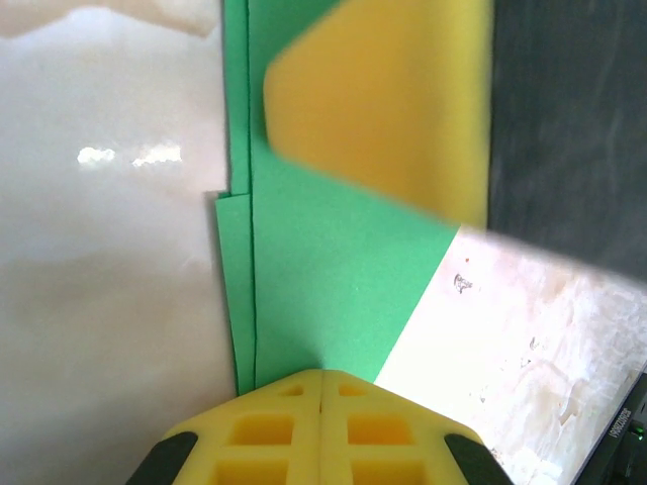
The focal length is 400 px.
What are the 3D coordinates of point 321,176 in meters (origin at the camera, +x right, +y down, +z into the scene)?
(0.001, -0.015, 0.083)

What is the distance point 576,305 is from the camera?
21.5cm

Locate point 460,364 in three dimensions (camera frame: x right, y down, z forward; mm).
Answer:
(51, 42, 140)

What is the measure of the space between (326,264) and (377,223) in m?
0.018

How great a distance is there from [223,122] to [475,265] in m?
0.100

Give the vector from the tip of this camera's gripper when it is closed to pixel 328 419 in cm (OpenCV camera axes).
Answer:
(0.1, -0.4, -2.6)

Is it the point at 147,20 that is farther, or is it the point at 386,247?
the point at 386,247

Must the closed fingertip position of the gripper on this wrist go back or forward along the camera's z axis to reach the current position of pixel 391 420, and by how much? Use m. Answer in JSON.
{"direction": "back", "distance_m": 0.023}

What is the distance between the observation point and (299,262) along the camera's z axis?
83 millimetres

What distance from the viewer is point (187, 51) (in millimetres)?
63

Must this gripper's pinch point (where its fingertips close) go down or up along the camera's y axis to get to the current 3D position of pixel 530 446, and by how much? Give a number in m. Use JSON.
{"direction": "down", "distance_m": 0.070}

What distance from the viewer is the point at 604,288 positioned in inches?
9.61

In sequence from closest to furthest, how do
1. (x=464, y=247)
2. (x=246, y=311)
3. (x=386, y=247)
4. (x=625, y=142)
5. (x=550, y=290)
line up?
(x=625, y=142) < (x=246, y=311) < (x=386, y=247) < (x=464, y=247) < (x=550, y=290)

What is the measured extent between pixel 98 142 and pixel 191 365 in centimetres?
4.1

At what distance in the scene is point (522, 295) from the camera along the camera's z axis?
164 mm

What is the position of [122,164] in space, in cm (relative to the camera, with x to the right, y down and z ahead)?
(-2.9, -1.2, 6.0)

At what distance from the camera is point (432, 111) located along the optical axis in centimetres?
4.1

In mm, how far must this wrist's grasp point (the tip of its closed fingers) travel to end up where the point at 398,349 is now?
31

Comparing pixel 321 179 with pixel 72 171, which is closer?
pixel 72 171

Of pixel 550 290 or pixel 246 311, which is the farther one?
pixel 550 290

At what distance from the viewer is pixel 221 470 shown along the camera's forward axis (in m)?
0.058

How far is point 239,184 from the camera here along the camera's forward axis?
2.84 inches

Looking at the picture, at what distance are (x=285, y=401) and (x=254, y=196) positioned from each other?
0.128 ft

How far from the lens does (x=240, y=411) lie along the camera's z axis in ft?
0.233

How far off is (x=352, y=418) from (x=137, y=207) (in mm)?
51

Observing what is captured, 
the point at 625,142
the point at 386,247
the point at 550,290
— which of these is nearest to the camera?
the point at 625,142

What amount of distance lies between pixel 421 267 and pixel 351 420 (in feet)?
0.180
